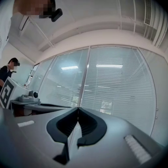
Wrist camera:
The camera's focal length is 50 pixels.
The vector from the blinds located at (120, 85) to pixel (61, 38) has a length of 2.830 m.
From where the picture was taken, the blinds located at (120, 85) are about 0.621 m away.
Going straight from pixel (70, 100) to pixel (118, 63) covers 0.979 m.
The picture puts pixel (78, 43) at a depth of 1.209 m.
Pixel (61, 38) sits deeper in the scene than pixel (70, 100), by 0.931 m.
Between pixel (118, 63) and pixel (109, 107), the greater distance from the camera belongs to pixel (118, 63).
